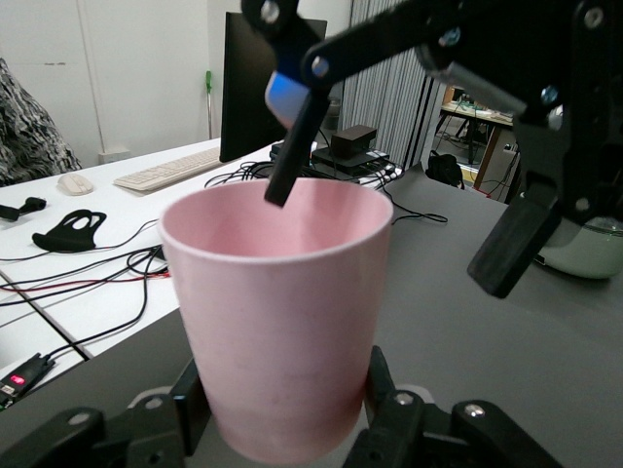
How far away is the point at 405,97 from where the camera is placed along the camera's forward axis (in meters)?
1.343

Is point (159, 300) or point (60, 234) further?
point (60, 234)

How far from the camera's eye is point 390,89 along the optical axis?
139.2 centimetres

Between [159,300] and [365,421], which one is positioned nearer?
[365,421]

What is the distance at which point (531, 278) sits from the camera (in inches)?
34.21

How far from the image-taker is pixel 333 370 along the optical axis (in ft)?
0.327

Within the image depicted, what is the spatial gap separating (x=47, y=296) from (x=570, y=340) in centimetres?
95.7

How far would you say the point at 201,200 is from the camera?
0.397 ft

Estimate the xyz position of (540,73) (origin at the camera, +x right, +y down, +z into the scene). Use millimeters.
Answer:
(74, -53, 122)

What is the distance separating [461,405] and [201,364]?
77 mm

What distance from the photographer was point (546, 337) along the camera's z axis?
2.301ft

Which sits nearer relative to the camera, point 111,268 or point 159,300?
point 159,300

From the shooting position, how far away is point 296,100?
0.401ft

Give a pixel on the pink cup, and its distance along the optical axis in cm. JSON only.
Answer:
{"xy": [277, 312], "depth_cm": 8.3}

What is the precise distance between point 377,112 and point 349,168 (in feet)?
1.251

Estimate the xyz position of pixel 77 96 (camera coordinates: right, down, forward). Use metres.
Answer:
(-1.234, -0.737, 1.941)

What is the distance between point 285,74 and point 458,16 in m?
0.054

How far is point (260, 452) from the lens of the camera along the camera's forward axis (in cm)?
11.5
